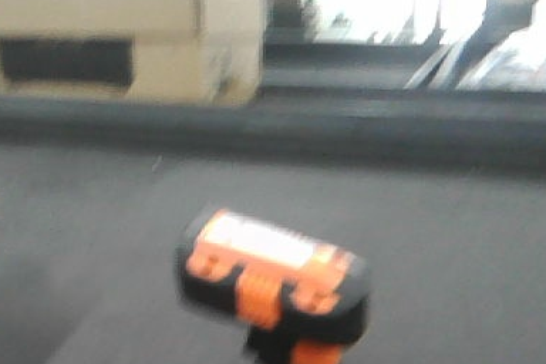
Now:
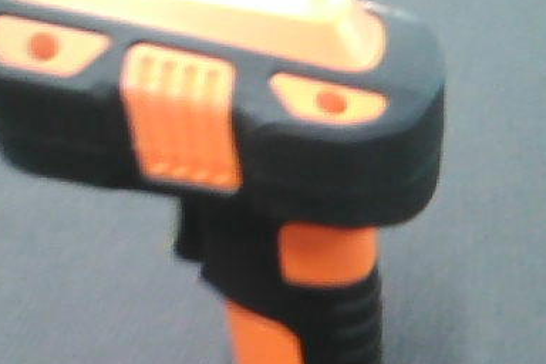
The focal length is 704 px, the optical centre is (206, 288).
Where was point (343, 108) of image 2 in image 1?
[322, 300]
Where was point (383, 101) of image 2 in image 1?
[338, 299]
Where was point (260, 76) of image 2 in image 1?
[290, 287]
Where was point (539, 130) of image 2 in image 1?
[488, 315]
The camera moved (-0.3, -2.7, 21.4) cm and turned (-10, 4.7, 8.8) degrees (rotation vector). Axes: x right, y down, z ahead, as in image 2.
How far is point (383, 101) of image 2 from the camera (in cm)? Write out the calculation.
In image 1: (338, 299)
Lens distortion: small
With the camera's turn undone = (338, 299) rotated by (10, -4.7, -8.8) degrees = (271, 160)
Parallax in x = 271 - 383 = -112 px
Pixels from centre = 271 - 206 = 65 px
Depth = (focal length * move right - pixels from centre * move ahead) / parallax = (704 * (-0.3) - 65 * 21.4) / (-112) = (-211.2 - 1391) / (-112) = -1602.2 / (-112) = 14.3 cm
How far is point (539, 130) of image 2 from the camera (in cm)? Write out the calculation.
In image 1: (488, 315)
Lens distortion: small
With the camera's turn undone = (488, 315) rotated by (10, -4.7, -8.8) degrees = (418, 154)
Parallax in x = 418 - 539 = -121 px
Pixels from centre = 418 - 206 = 212 px
Depth = (focal length * move right - pixels from centre * move ahead) / parallax = (704 * (-0.3) - 212 * 21.4) / (-121) = (-211.2 - 4536.8) / (-121) = -4748 / (-121) = 39.2 cm
